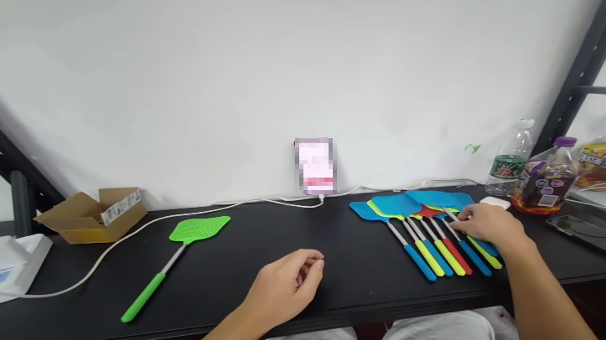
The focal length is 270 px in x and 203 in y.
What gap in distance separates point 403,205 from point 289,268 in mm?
355

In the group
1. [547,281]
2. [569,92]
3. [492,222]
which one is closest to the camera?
[547,281]

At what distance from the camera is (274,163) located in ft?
2.172

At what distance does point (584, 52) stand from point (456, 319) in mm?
743

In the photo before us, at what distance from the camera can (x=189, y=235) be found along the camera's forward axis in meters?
0.549

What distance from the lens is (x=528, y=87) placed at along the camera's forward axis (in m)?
0.568

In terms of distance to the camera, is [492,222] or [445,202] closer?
[492,222]

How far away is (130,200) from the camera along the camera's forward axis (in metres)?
0.634

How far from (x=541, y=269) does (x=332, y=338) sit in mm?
374

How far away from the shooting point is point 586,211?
68.9 cm

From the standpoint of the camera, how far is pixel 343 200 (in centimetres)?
65.5

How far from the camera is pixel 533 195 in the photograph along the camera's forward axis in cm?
46.5

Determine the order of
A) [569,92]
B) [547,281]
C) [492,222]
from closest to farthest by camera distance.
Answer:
[547,281] → [492,222] → [569,92]

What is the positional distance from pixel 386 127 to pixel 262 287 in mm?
534

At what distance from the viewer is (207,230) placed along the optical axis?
22.31 inches

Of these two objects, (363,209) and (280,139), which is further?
(280,139)

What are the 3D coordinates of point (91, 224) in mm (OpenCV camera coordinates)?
(-387, 141, 556)

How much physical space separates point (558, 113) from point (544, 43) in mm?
198

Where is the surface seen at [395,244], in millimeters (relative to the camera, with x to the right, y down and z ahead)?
(165, 177, 441)

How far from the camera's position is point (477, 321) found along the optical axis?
0.403 metres

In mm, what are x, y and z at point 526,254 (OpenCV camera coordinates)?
(290, 143, 287)

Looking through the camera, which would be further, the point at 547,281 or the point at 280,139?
the point at 280,139

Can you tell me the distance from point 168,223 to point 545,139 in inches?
36.50
